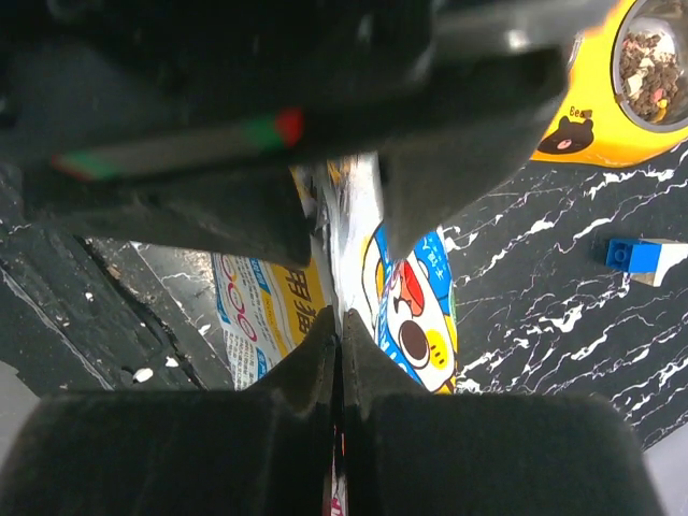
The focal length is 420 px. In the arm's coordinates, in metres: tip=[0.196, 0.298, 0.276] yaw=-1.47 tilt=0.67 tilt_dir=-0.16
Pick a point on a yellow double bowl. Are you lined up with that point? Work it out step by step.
Yellow double bowl: at (596, 129)
Going straight down, the gripper lands at: (285, 224)
Error right in the picture ≈ 0.284 m
Error up in the picture ≈ 0.090 m
Picture right, in the arm's axes = (cos(yaw), sin(yaw)) = (cos(-1.47), sin(-1.47)) = (0.101, -0.995)
Picture up, in the arm's axes = (-sin(yaw), cos(yaw)) = (0.995, 0.101)
Move = error right × picture right + error up × picture up = 0.284 × (0.101, -0.995) + 0.090 × (0.995, 0.101) = (0.118, -0.273) m
Goal = tip + move = (0.196, 0.298) + (0.118, -0.273) = (0.314, 0.025) m
Length of the move = √(0.118² + (-0.273)²) = 0.297 m
Lined up (within 0.02 m)? 0.297 ≥ 0.02, so no
